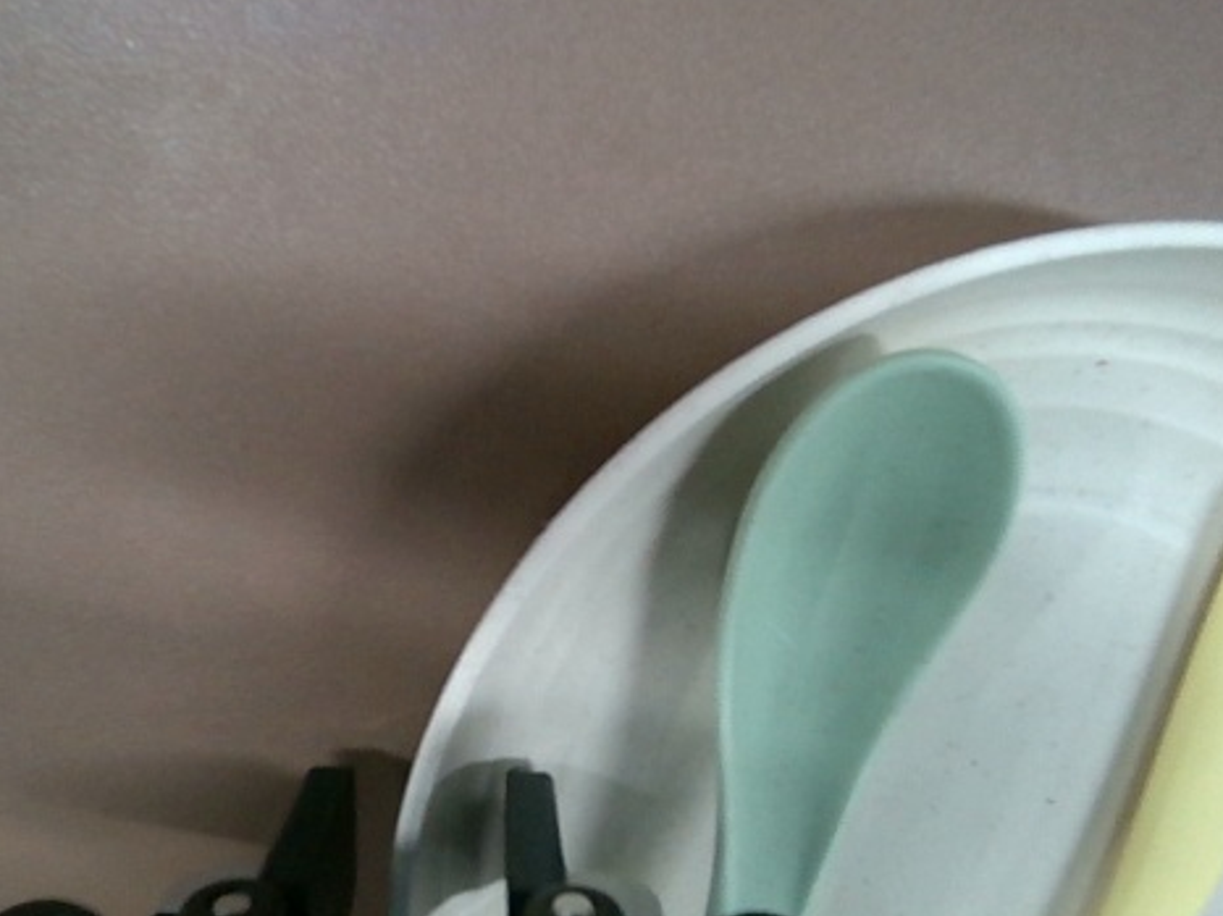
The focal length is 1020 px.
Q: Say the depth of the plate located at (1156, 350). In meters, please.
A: 0.150 m
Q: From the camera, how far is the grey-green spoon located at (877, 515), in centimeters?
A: 14.5 cm
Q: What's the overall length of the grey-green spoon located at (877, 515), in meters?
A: 0.075 m
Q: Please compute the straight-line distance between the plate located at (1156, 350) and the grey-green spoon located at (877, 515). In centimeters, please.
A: 5.1 cm
